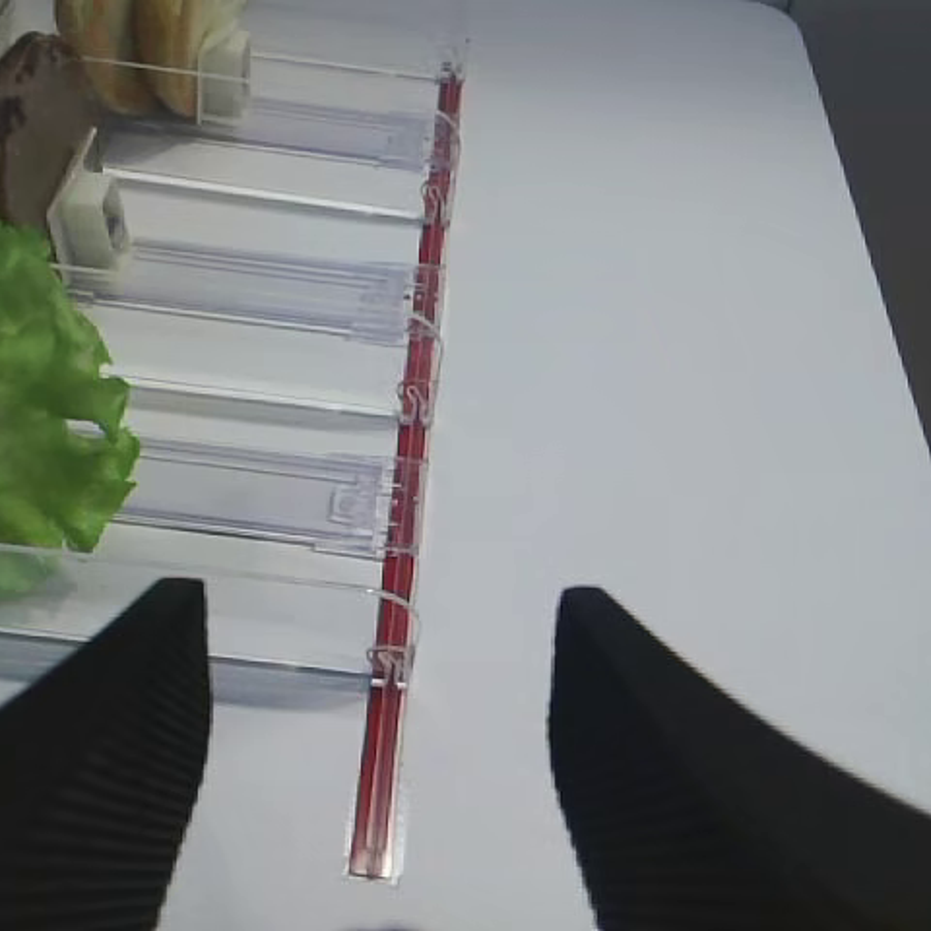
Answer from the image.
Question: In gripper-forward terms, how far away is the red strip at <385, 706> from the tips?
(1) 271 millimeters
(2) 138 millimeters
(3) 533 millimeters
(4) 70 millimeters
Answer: 2

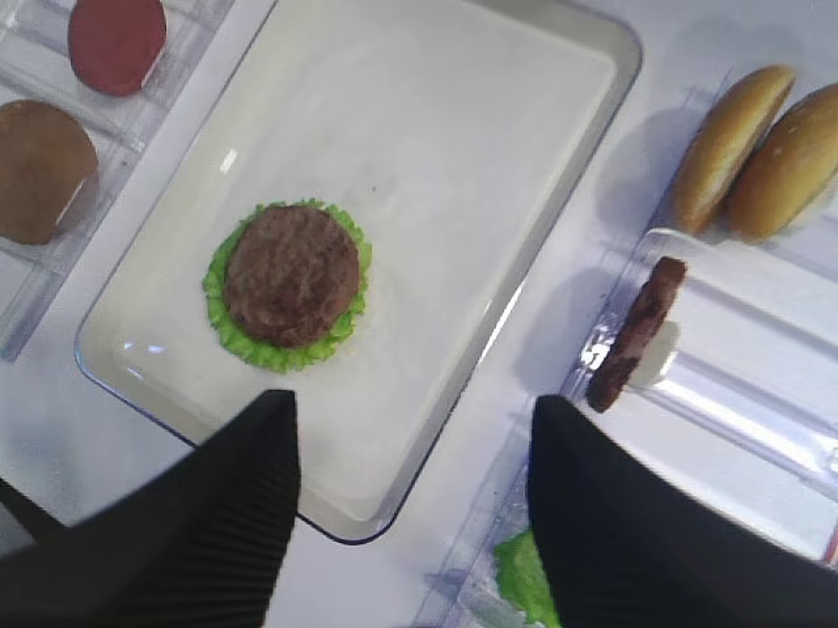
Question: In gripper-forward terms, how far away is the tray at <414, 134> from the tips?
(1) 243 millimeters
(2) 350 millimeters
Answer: 2

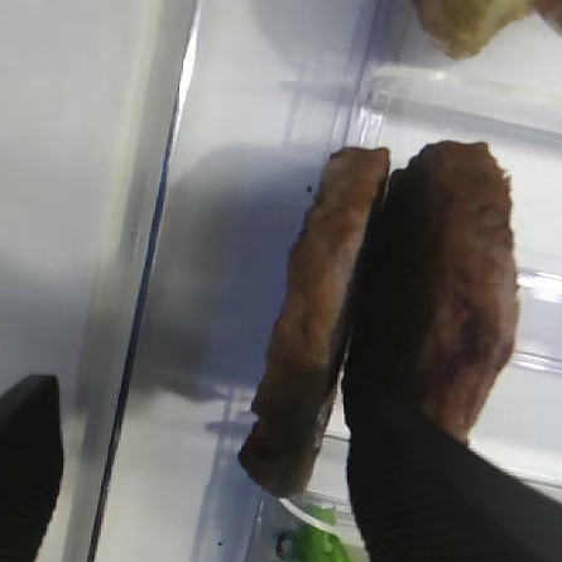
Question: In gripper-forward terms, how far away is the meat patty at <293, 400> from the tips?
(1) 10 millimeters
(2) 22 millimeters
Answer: 1

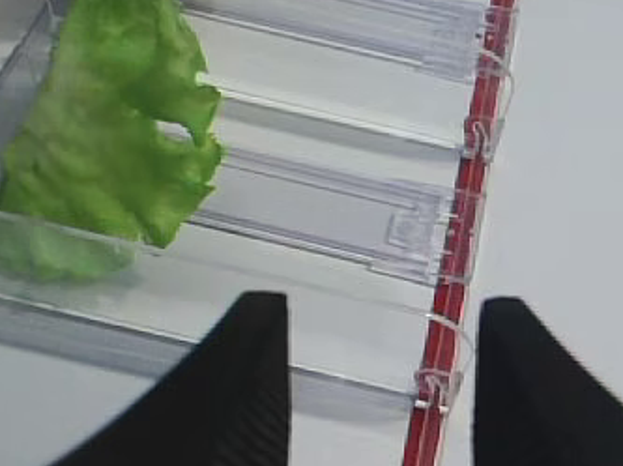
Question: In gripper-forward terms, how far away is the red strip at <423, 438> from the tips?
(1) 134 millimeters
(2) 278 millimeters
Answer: 1

